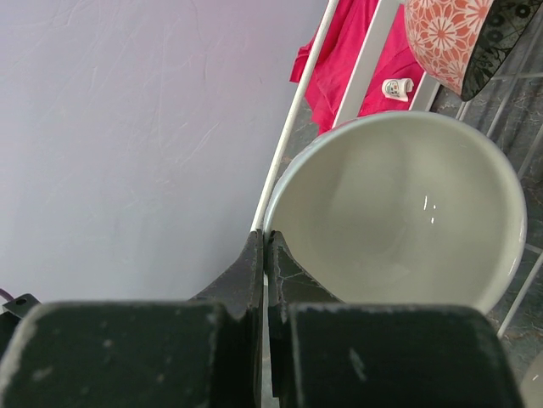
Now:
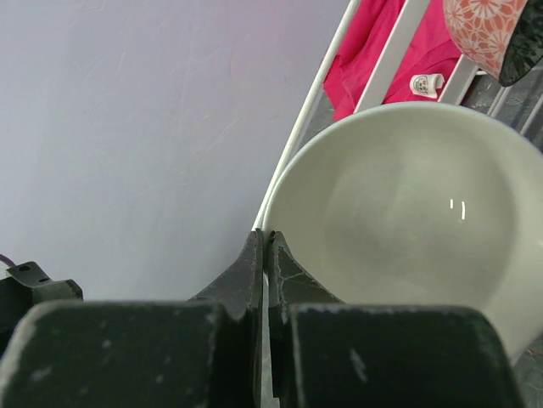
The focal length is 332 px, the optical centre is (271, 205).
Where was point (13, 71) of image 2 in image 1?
out of view
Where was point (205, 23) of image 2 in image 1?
[176, 31]
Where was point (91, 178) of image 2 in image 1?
[75, 196]
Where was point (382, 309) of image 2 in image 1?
on the gripper
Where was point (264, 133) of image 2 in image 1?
[244, 136]
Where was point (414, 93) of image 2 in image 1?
[386, 96]
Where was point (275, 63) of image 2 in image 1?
[249, 66]
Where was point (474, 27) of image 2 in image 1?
[435, 55]
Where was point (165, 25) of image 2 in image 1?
[135, 36]
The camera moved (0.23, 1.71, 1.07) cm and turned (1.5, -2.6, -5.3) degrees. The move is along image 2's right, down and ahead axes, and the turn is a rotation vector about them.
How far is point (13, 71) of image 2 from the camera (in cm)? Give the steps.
Same point in image 1: out of view, so can't triangulate
Depth by eye ≈ 47.8 cm
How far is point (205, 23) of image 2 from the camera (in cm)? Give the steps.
Same point in image 1: (176, 31)
Lens distortion: small
Without the rotation = (176, 31) rotated by (-1.5, 2.6, 5.3) degrees = (209, 37)
Shift in y = 37 - 23 = 14 px
Pixels from centre = 37 - 205 = -168 px
Depth = (focal length · move down - pixels from centre · move ahead) / shift = (332 · 1.71 - (-168) · 1.07) / 14 = (567.72 - (-179.76)) / 14 = 747.48 / 14 = 53.4 cm
